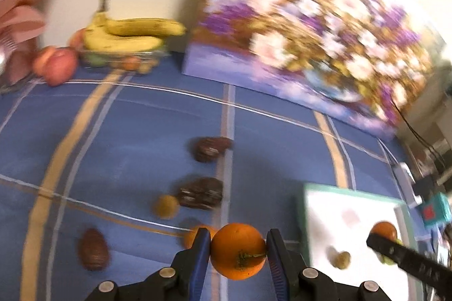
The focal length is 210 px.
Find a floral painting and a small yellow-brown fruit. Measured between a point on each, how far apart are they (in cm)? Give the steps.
Floral painting: at (299, 26), depth ~ 29.4 cm
Small yellow-brown fruit: at (166, 205), depth ~ 20.8 cm
Offset in the image plane ~ 36.7 cm
Depth offset = 29.4 - 20.8 = 8.6 cm
Distance = sqrt(offset in the image plane**2 + depth offset**2) = sqrt(36.7**2 + 8.6**2) = 37.7 cm
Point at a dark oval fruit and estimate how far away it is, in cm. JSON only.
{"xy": [93, 249], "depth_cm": 15.5}
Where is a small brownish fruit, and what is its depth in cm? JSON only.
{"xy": [340, 258], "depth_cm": 23.9}
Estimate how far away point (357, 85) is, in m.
0.379
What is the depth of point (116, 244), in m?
0.187
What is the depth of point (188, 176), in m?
0.255
